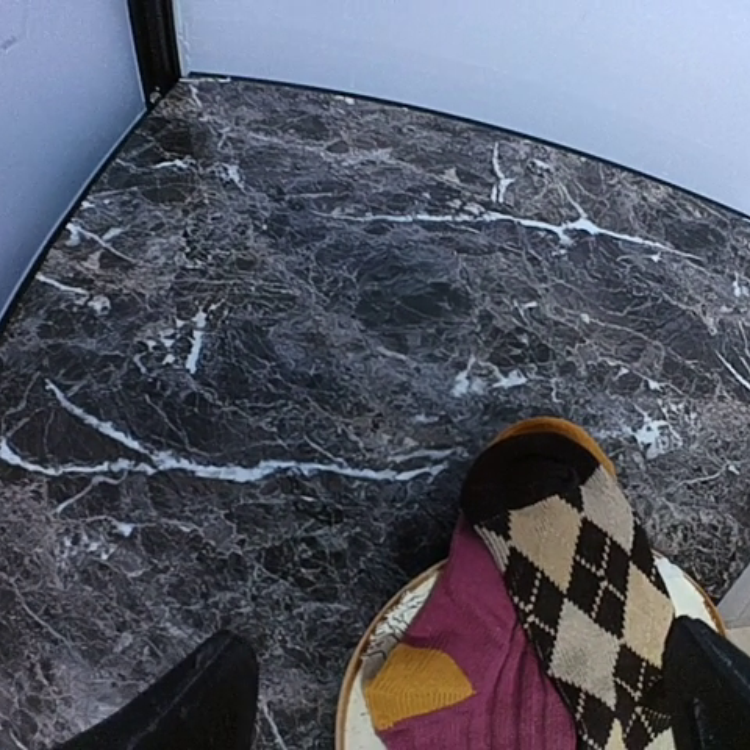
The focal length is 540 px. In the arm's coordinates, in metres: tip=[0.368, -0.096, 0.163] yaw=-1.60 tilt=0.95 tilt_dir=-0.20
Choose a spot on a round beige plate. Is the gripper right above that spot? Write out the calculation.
Round beige plate: at (419, 586)
Going straight down, the gripper lands at: (391, 655)
Offset right in the image ~ 0.012 m
Offset up in the image ~ 0.030 m
Image right, in the arm's axes = (cos(yaw), sin(yaw)) = (cos(-1.60), sin(-1.60)) = (-0.029, -1.000)
Image up, in the arm's axes = (-sin(yaw), cos(yaw)) = (1.000, -0.029)
Move = offset right * image right + offset up * image up = 0.012 * (-0.029, -1.000) + 0.030 * (1.000, -0.029) = (0.030, -0.013) m
New position = tip + move = (0.368, -0.096) + (0.030, -0.013) = (0.398, -0.109) m
Length of the move = sqrt(0.030**2 + (-0.013)**2) = 0.033 m
Lined up (within 0.02 m)? 0.033 >= 0.02, so no
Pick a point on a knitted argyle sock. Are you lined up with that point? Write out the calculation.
Knitted argyle sock: at (547, 507)
Going straight down, the gripper lands at: (391, 655)
Offset right in the image ~ 0.067 m
Offset up in the image ~ 0.063 m
Image right, in the arm's axes = (cos(yaw), sin(yaw)) = (cos(-1.60), sin(-1.60)) = (-0.029, -1.000)
Image up, in the arm's axes = (-sin(yaw), cos(yaw)) = (1.000, -0.029)
Move = offset right * image right + offset up * image up = 0.067 * (-0.029, -1.000) + 0.063 * (1.000, -0.029) = (0.061, -0.069) m
New position = tip + move = (0.368, -0.096) + (0.061, -0.069) = (0.429, -0.165) m
Length of the move = sqrt(0.061**2 + (-0.069)**2) = 0.092 m
Lined up (within 0.02 m)? 0.092 >= 0.02, so no
